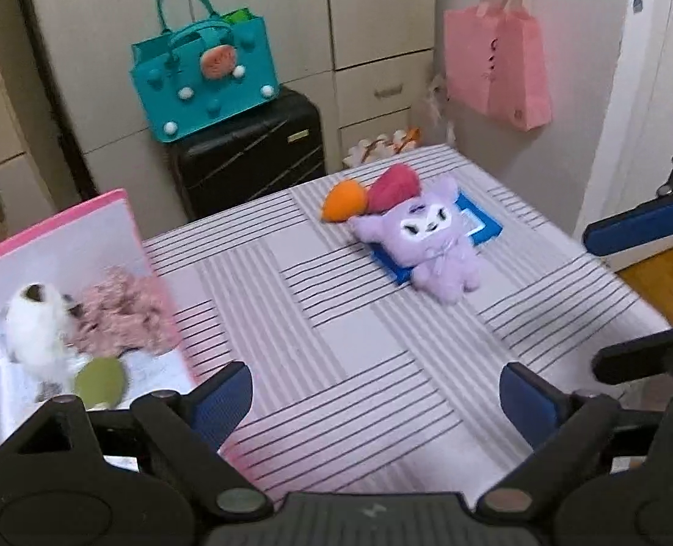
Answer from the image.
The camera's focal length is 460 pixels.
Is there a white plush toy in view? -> yes
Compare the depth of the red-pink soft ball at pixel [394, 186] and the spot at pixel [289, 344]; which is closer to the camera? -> the spot at pixel [289, 344]
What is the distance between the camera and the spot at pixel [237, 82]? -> 35.6 inches
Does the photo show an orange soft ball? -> yes
